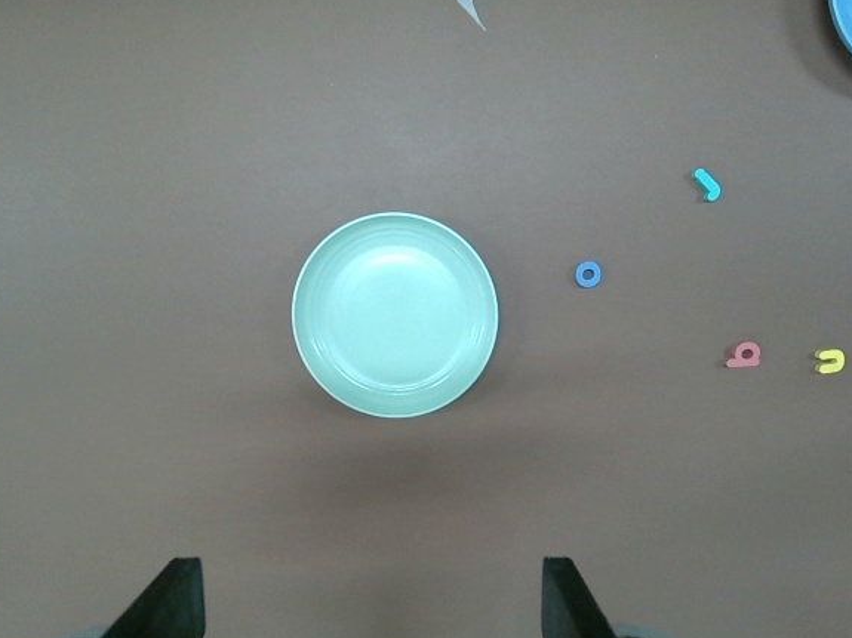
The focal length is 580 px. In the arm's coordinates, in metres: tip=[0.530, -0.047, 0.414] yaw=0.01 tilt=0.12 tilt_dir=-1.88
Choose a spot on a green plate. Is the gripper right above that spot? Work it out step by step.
Green plate: at (394, 317)
Going straight down, the gripper lands at: (416, 329)
Offset right in the picture ~ -0.022 m
Offset up in the picture ~ 0.012 m
Picture right, in the arm's axes = (cos(yaw), sin(yaw)) = (cos(0.01), sin(0.01)) = (1.000, 0.010)
Picture up, in the arm's axes = (-sin(yaw), cos(yaw)) = (-0.010, 1.000)
Move = offset right * picture right + offset up * picture up = -0.022 * (1.000, 0.010) + 0.012 * (-0.010, 1.000) = (-0.022, 0.012) m
New position = tip + move = (0.530, -0.047) + (-0.022, 0.012) = (0.508, -0.035) m
Distance to move = sqrt((-0.022)**2 + 0.012**2) = 0.025 m
Lined up (within 0.02 m)? 0.025 >= 0.02, so no
